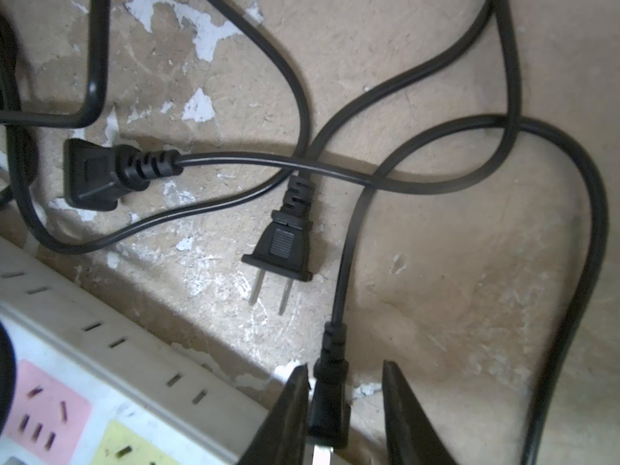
**Can you tell me the distance from the gripper's fingers to the black plug at [106, 173]?
a) 122 mm b) 26 mm c) 267 mm d) 56 mm**
a)

**The distance from the gripper fingertips to the long white power strip is what?
a) 88 mm b) 50 mm**
a)

